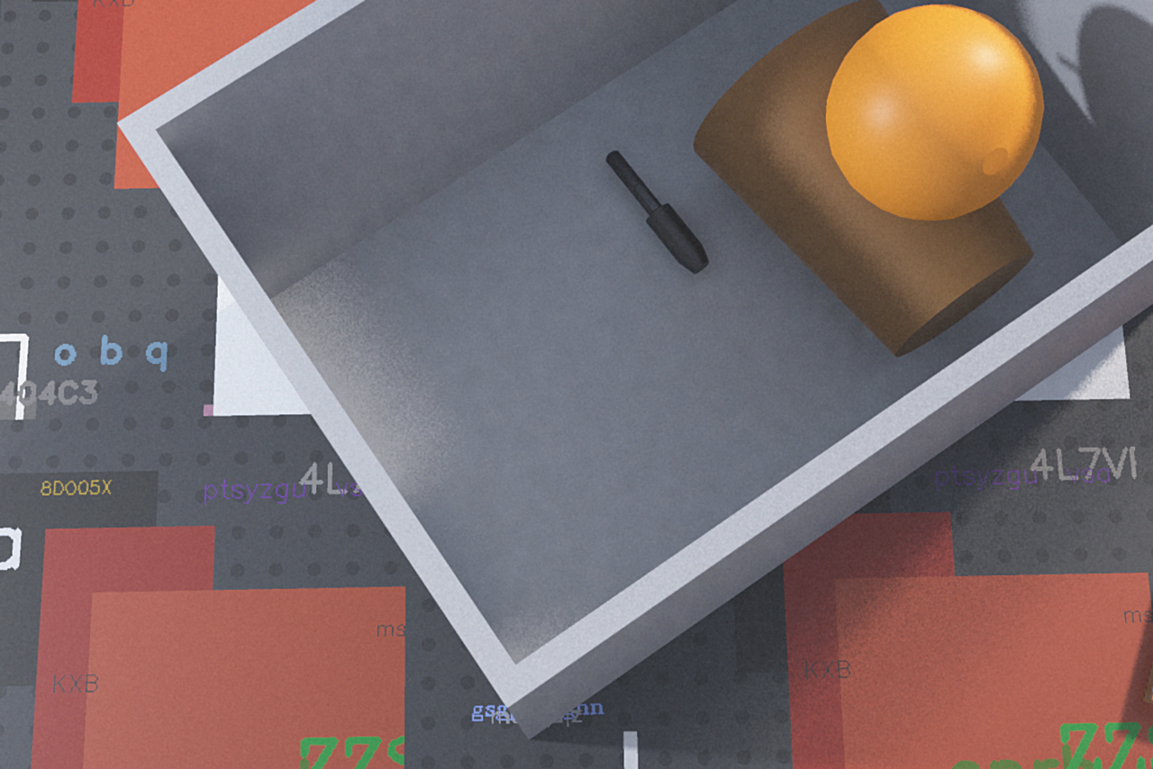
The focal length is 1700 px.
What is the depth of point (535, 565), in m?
0.620
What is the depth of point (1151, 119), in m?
0.580
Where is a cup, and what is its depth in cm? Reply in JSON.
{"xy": [826, 213], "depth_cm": 58.4}
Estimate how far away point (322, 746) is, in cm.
60.7
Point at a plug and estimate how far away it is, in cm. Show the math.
Position in the image: (661, 218)
Opposite edges: (609, 152), (702, 269)
Apparent size = sqrt((702 - 609)**2 + (269 - 152)**2) = 149 px
Real size ~ 5.8 cm
Distance from the camera = focal length * real size / apparent size = 1700 * 5.8 / 149 = 66.2 cm
